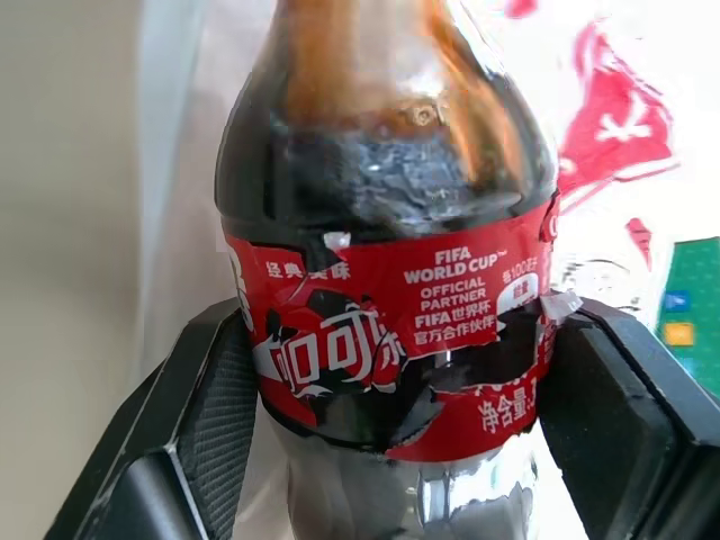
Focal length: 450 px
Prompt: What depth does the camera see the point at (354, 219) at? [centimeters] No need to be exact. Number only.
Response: 6

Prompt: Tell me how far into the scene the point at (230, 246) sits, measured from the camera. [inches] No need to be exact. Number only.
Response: 3

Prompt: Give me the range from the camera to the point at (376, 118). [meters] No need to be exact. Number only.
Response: 0.06

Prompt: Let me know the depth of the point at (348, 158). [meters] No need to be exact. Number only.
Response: 0.06

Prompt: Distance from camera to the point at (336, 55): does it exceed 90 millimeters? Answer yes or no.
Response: no

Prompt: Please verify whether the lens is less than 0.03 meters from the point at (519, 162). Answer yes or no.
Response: no

